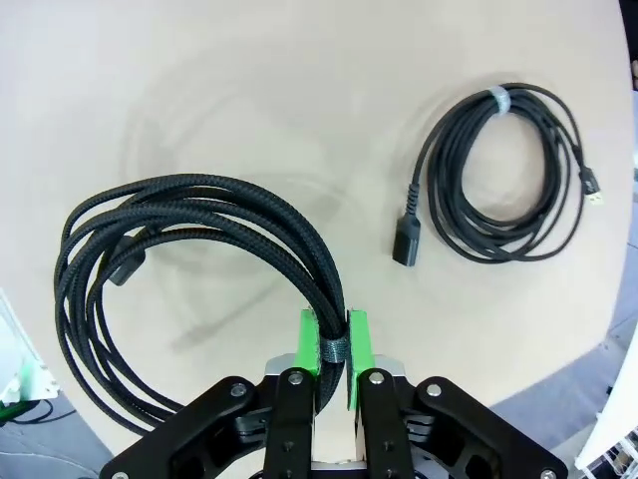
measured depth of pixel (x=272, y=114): 0.20 meters
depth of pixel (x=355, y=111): 0.21 meters
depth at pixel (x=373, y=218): 0.24 meters
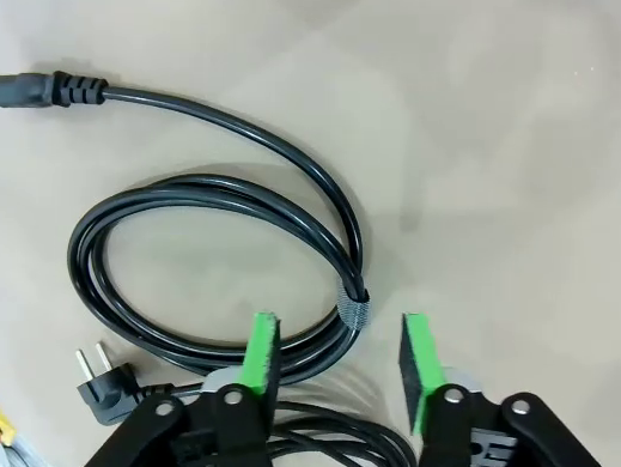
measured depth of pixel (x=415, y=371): 0.12 meters
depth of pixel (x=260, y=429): 0.09 meters
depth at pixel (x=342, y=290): 0.18 meters
